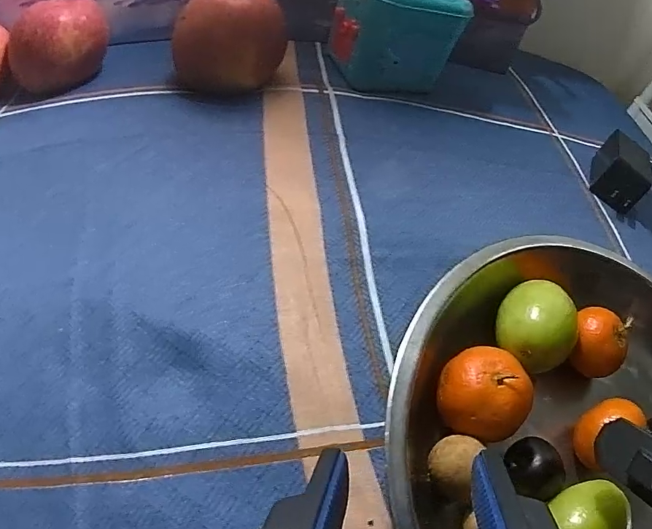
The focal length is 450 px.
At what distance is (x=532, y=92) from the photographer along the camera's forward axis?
38.1cm

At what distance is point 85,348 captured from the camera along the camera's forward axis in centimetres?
16.5

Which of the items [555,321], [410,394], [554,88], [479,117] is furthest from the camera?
[554,88]

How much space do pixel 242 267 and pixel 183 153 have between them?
0.085 m

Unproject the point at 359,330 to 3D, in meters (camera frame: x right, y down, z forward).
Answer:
(0.015, 0.028, 0.191)

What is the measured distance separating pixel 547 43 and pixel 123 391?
54.5 cm

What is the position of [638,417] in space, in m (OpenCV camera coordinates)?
(0.135, 0.063, 0.151)

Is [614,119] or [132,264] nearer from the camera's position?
[132,264]

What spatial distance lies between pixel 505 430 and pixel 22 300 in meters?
0.216

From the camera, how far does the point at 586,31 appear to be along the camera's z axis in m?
0.430

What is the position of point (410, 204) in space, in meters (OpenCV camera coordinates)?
(0.046, -0.034, 0.242)

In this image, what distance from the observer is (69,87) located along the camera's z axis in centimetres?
26.2

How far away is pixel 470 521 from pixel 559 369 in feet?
0.327

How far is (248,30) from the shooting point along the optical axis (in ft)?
0.793

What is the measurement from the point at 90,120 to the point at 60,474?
204 millimetres

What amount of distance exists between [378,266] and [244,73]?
151mm

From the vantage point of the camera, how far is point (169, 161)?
23.0cm

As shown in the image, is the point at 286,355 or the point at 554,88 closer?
the point at 286,355

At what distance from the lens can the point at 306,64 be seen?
32.0 cm

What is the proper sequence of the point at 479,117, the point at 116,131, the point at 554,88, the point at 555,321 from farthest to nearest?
1. the point at 554,88
2. the point at 479,117
3. the point at 116,131
4. the point at 555,321

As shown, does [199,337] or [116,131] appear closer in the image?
[199,337]

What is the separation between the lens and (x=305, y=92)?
290 millimetres

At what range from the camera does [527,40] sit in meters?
0.444
